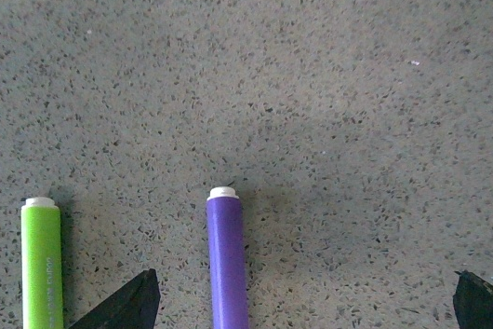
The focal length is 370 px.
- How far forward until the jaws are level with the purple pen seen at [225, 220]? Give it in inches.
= 2.5
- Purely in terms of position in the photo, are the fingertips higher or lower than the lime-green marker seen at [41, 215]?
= lower
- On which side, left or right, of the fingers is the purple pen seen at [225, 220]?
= left
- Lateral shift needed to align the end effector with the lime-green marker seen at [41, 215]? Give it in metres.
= left: 0.113
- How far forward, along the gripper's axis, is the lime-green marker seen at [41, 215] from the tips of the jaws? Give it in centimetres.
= 6.7
